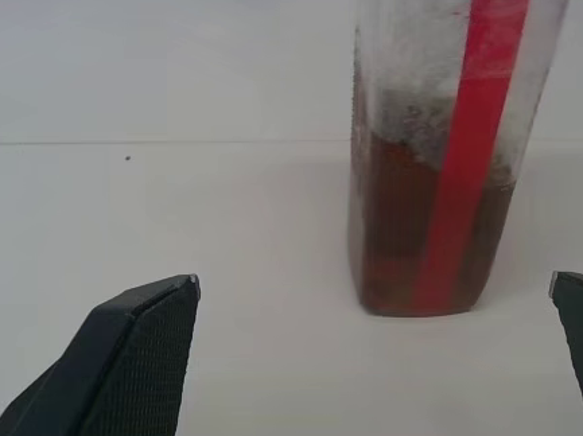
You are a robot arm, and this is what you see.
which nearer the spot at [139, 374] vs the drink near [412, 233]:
the spot at [139, 374]
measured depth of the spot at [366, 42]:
135 mm
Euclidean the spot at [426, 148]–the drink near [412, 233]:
28 mm
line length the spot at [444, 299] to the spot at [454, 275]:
11 mm
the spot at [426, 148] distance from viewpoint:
141 mm
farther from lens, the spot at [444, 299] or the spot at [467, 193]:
the spot at [444, 299]
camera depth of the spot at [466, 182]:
146 mm
